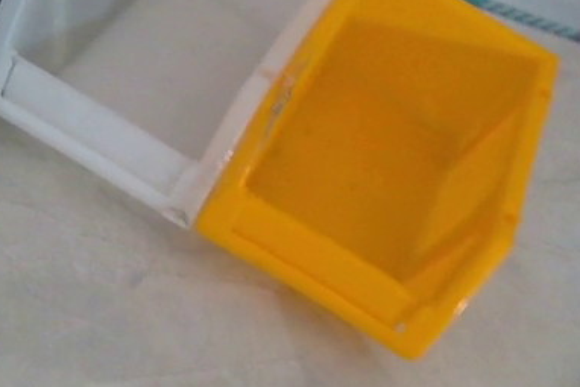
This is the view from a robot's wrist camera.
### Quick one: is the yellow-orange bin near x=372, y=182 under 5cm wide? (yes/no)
No.

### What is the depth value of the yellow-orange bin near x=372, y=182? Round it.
34cm.

